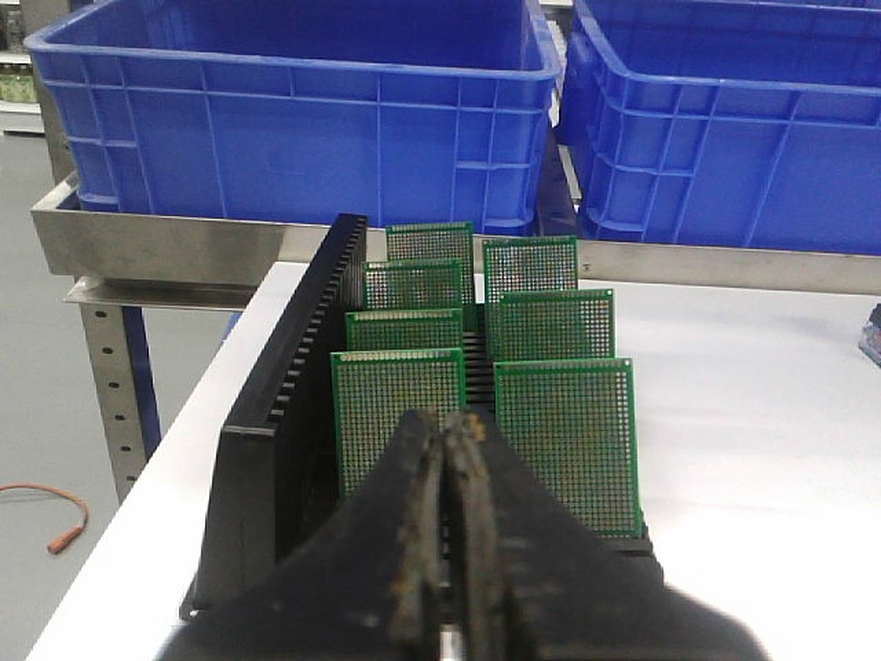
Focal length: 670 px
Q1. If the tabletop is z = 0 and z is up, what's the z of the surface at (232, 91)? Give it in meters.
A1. 0.150 metres.

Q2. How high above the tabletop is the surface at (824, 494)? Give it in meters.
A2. 0.000 metres.

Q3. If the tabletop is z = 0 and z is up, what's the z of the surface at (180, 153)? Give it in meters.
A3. 0.095 metres.

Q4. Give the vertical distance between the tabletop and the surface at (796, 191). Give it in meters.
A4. 0.090 metres.

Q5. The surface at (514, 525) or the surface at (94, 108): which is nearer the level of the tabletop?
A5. The surface at (94, 108).

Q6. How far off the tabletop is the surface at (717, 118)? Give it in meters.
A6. 0.149 metres.

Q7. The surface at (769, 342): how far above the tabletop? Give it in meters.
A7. 0.000 metres.

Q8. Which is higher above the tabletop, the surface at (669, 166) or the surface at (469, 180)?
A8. The surface at (669, 166).

